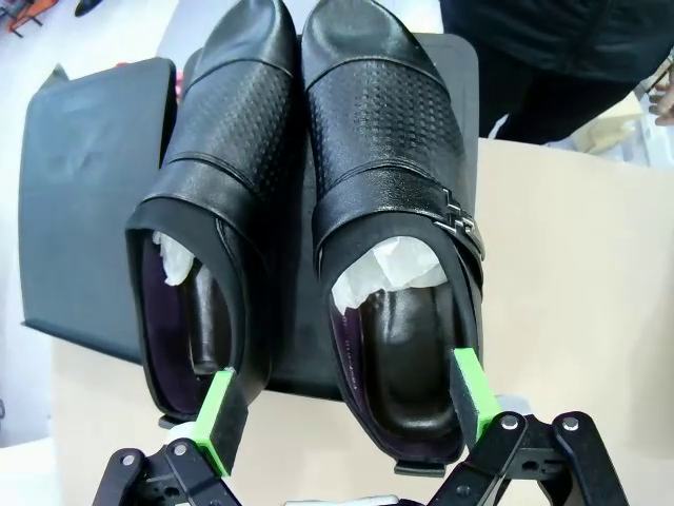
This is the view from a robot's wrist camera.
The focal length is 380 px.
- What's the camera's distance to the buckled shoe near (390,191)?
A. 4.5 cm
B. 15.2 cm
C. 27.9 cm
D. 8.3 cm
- B. 15.2 cm
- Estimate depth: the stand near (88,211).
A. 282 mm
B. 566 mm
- A. 282 mm
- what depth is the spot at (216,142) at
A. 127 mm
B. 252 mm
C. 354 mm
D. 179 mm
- D. 179 mm
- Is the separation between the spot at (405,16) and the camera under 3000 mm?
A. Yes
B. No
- A. Yes
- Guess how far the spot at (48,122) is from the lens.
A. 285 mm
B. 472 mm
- A. 285 mm
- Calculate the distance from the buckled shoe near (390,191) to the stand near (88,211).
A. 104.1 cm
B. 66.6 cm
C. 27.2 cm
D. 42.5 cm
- C. 27.2 cm
